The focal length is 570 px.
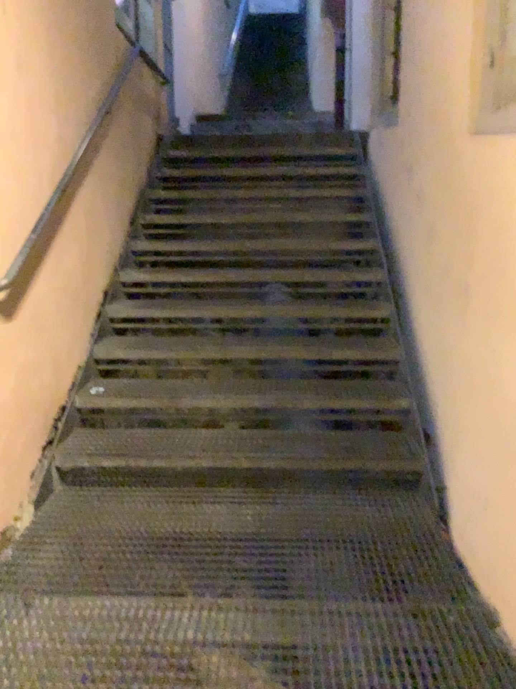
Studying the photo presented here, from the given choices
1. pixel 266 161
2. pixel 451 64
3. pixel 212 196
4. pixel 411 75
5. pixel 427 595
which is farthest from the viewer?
pixel 266 161

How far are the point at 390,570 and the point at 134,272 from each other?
7.67 feet

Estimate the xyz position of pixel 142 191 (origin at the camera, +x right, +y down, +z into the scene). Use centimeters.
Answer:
(-87, -111, 430)

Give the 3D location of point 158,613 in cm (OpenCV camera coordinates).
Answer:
(-30, 85, 175)

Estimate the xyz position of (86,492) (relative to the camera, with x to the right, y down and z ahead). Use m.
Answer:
(-0.75, 0.68, 2.48)

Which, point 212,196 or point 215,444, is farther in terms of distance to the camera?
point 212,196

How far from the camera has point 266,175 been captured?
4.43 m

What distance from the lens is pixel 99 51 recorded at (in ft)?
11.1

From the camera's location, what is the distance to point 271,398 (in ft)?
8.96

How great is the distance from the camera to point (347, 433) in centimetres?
266

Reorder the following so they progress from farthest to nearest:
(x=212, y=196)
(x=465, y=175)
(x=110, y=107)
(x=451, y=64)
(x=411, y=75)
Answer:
1. (x=212, y=196)
2. (x=110, y=107)
3. (x=411, y=75)
4. (x=451, y=64)
5. (x=465, y=175)

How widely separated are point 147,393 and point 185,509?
673 millimetres

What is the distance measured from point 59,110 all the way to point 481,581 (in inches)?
105

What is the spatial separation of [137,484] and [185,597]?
833mm

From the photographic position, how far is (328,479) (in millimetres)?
2531

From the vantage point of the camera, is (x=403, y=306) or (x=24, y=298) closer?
(x=24, y=298)

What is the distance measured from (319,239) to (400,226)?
52cm

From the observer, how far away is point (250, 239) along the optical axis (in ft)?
12.1

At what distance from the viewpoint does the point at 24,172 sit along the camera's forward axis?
2.35 metres

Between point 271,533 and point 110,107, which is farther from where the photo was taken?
point 110,107

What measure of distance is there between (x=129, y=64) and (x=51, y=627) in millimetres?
3636

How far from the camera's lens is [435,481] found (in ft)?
8.07

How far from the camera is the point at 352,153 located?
4.77m
